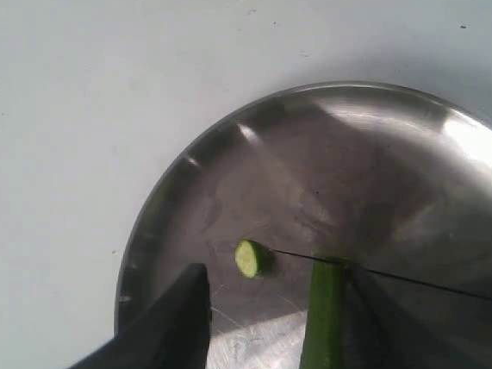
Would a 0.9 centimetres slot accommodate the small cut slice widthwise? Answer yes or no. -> no
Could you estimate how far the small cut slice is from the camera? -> Somewhere near 24.6 centimetres.
